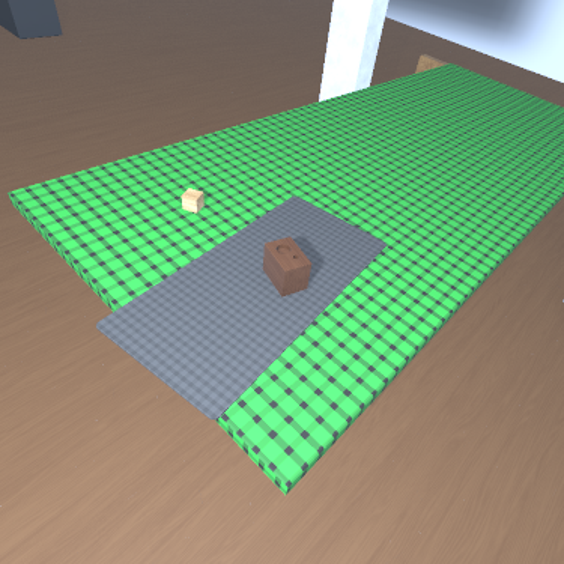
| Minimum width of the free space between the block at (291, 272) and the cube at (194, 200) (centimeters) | 19 |
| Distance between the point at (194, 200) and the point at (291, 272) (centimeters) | 26 |
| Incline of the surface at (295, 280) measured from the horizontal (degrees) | 90 |
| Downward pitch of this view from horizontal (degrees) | 45 |
